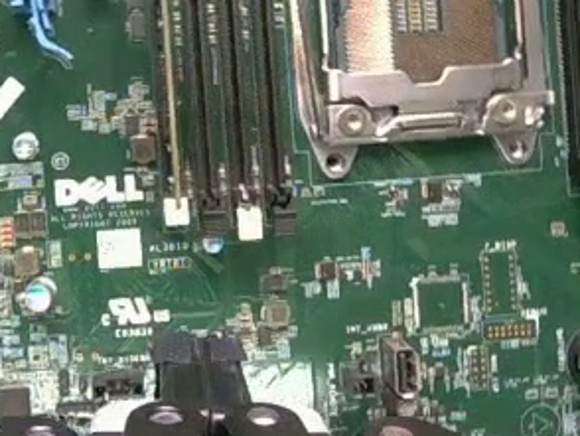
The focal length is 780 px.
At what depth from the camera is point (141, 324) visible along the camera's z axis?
0.237 m

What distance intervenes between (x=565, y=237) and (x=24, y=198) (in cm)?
16.6

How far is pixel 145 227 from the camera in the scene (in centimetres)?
23.4

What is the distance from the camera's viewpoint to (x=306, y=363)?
0.248 meters

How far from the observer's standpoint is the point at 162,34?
22.6cm

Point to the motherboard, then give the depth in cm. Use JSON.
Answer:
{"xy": [121, 38], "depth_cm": 22.7}

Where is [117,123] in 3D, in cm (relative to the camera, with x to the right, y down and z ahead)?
(-5.2, -2.8, 22.9)

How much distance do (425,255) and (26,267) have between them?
12.1cm

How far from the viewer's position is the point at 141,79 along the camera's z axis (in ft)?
0.751

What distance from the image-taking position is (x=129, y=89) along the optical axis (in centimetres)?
22.9

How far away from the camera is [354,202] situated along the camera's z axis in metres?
0.244

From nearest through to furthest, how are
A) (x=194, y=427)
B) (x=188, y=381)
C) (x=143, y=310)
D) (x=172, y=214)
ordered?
(x=194, y=427), (x=188, y=381), (x=172, y=214), (x=143, y=310)

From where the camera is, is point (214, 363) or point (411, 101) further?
point (411, 101)

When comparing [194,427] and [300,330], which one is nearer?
[194,427]

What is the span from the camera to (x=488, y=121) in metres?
0.243

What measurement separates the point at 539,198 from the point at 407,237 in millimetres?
43

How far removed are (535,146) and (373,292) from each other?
0.220 ft

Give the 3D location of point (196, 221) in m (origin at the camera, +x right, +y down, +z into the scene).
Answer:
(-0.028, 0.001, 0.233)
